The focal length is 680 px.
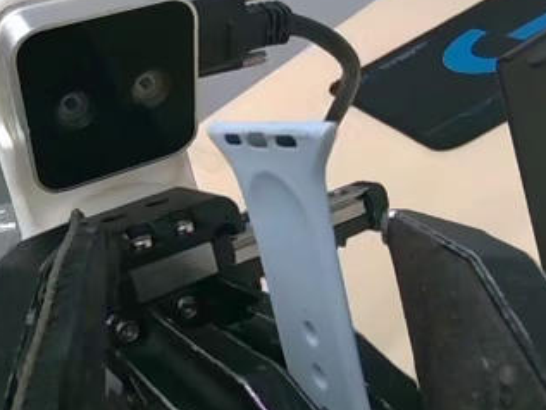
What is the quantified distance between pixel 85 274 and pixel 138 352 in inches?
2.24

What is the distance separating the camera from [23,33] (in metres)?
0.126

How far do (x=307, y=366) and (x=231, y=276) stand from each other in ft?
0.187

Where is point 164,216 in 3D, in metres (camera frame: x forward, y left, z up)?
(0.147, 0.024, -0.003)

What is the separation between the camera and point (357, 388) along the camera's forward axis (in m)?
0.087

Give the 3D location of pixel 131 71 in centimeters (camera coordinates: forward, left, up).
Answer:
(14.3, 3.1, 2.9)

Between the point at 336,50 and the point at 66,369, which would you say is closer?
the point at 66,369

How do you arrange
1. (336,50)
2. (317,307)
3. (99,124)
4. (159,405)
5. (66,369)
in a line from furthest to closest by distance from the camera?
(336,50)
(99,124)
(159,405)
(317,307)
(66,369)

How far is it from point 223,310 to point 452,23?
60.1cm

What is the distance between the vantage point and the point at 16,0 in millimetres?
132

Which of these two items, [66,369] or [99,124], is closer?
[66,369]

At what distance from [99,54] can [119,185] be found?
37 millimetres

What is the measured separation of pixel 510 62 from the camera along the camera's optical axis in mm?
193

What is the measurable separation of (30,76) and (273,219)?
6.9 cm

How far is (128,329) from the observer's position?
13.7cm

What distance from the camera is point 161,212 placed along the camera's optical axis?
149mm

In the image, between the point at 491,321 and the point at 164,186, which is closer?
the point at 491,321

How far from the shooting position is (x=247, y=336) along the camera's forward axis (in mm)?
131

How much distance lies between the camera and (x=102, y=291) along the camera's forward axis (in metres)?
0.083

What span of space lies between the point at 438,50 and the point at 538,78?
18.03 inches

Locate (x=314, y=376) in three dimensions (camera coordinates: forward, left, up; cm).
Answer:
(9.4, -0.5, -2.3)

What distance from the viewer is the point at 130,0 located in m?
0.135

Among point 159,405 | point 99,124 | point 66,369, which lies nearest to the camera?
point 66,369
